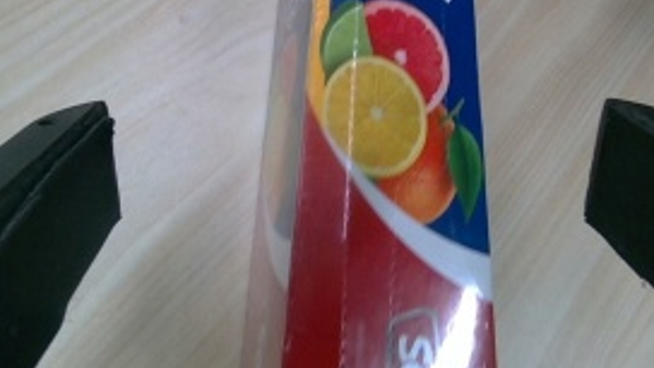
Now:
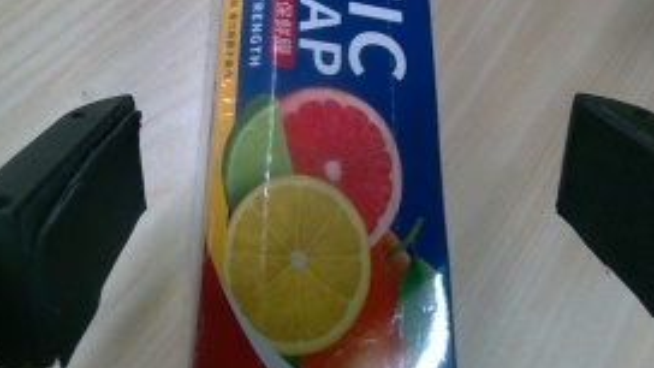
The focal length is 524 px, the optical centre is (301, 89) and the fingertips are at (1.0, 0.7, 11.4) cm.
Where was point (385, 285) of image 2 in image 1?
[437, 141]
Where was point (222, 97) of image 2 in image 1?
[319, 0]
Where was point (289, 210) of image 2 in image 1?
[370, 79]
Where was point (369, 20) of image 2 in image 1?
out of view
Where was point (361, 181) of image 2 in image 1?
[420, 67]
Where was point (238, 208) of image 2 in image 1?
[333, 75]
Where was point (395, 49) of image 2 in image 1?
out of view
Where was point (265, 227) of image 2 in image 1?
[353, 89]
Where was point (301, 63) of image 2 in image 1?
out of view
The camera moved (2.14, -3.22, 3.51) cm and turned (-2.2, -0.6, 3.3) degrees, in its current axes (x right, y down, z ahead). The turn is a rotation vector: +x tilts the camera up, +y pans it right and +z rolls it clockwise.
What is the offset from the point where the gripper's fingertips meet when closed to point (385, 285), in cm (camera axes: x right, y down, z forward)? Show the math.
In image 1: (437, 141)
Lens distortion: small
Without the rotation = (437, 141) rotated by (2.2, 0.6, -3.3) degrees = (445, 113)
Shift in y = 113 - 285 = -172 px
Pixels from centre = 113 - 89 = 24 px
Depth = (focal length · move down - pixels from centre · move ahead) / shift = (524 · (-3.22) - 24 · 3.51) / (-172) = (-1687.28 - 84.24) / (-172) = -1771.52 / (-172) = 10.3 cm
Right of the camera = (x - centre x) · depth / focal length = (385 - 301) · 10.3 / 524 = 1.7 cm
Down from the camera = (y - centre y) · depth / focal length = (285 - 89) · 10.3 / 524 = 3.9 cm
From the fingertips = (right, down, depth) - fingertips = (1.7, 3.9, 10.3) - (1.0, 0.7, 11.4) = (0.7, 3.2, -1.1) cm
Between the fingers? no
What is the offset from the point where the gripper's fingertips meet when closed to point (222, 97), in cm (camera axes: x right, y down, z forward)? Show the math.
In image 1: (319, 0)
Lens distortion: small
Without the rotation = (319, 0) rotated by (2.2, 0.6, -3.3) degrees = (319, -22)
Shift in y = -22 - 97 = -119 px
Pixels from centre = -22 - 89 = -111 px
Depth = (focal length · move down - pixels from centre · move ahead) / shift = (524 · (-3.22) - (-111) · 3.51) / (-119) = (-1687.28 - (-389.61)) / (-119) = -1297.67 / (-119) = 10.9 cm
Right of the camera = (x - centre x) · depth / focal length = (222 - 301) · 10.9 / 524 = -1.6 cm
Down from the camera = (y - centre y) · depth / focal length = (97 - 89) · 10.9 / 524 = 0.2 cm
From the fingertips = (right, down, depth) - fingertips = (-1.6, 0.2, 10.9) - (1.0, 0.7, 11.4) = (-2.6, -0.5, -0.5) cm
Between the fingers? maybe
